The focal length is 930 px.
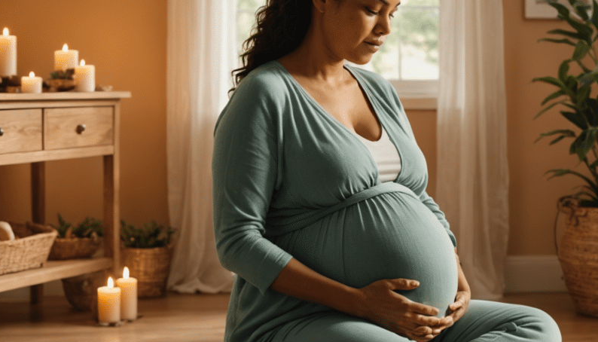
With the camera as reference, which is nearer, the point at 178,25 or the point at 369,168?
the point at 369,168

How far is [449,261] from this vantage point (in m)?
2.07

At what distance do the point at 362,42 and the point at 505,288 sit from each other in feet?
7.46

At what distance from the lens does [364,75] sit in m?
2.34

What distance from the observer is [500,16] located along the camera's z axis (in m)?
3.91

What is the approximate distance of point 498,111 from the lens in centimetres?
393

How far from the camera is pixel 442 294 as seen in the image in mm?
2042

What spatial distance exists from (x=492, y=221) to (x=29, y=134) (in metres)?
1.94

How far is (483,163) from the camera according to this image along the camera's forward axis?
3.91 metres

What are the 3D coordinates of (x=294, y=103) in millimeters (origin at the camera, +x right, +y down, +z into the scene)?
(-9, -150, 2073)

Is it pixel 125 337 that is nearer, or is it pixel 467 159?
pixel 125 337

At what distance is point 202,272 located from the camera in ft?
13.1

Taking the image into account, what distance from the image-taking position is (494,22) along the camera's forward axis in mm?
3913

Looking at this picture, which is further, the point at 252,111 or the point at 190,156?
the point at 190,156

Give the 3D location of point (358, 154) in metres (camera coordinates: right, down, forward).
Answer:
(0.13, -0.04, 2.07)

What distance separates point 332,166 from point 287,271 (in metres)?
0.25

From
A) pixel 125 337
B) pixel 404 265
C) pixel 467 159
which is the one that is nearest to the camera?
pixel 404 265

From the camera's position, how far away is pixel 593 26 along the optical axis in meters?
3.81

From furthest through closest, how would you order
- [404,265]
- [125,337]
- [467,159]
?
[467,159] → [125,337] → [404,265]

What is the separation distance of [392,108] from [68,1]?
2.11m

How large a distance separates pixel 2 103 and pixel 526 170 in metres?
2.23

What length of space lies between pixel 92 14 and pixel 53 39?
191 mm

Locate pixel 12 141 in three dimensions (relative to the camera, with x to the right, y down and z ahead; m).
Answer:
(-0.94, -0.10, 3.08)
